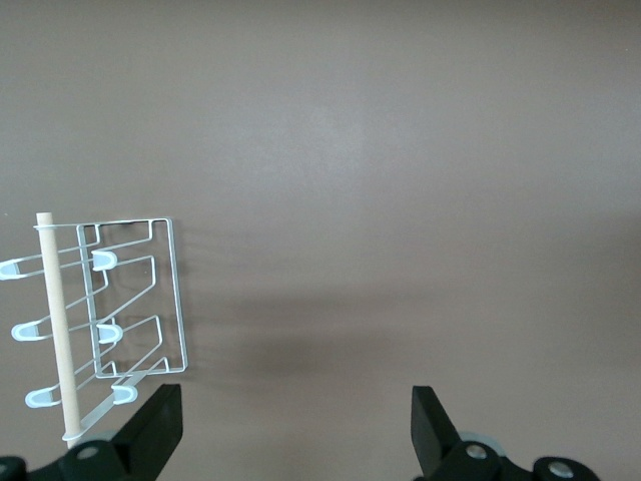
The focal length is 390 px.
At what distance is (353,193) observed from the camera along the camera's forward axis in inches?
21.90

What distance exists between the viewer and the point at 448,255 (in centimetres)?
56.8

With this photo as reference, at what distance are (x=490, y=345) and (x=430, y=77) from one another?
1.318ft

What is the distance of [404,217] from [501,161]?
0.160 m

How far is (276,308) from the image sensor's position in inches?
22.60

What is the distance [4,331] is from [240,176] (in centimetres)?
42.3

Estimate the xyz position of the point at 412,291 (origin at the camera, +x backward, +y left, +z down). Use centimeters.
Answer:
(-57.4, -13.1, 6.8)

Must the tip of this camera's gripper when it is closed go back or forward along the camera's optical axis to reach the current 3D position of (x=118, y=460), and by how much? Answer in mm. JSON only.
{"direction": "back", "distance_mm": 63}

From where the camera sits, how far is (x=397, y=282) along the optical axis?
0.572 meters

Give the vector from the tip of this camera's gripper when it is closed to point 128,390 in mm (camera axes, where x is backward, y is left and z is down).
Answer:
(-257, 203, 97)

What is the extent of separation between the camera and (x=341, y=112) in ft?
1.782

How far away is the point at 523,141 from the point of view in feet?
1.807

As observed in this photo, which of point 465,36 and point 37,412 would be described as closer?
point 465,36

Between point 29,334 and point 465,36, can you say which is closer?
point 29,334

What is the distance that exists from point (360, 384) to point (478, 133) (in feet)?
1.334

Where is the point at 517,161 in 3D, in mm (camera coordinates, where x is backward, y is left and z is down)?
(-554, -278, -119)

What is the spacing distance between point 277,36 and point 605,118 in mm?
477

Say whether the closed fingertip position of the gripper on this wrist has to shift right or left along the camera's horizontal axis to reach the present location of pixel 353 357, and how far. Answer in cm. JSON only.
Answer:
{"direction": "right", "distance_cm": 5.4}

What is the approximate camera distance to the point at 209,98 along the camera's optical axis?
1.766 ft

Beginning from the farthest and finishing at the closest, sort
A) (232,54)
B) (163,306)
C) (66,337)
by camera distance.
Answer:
(163,306)
(232,54)
(66,337)

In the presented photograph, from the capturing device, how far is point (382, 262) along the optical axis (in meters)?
0.568

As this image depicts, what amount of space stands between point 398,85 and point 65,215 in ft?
1.671

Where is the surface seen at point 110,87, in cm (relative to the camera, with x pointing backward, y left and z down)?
(-53.5, 29.6, -21.8)

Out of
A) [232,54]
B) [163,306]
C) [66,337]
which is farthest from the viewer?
[163,306]

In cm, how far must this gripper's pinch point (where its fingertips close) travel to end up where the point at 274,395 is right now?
46.2

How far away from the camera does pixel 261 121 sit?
1.781 ft

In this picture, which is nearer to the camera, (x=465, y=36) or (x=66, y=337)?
(x=66, y=337)
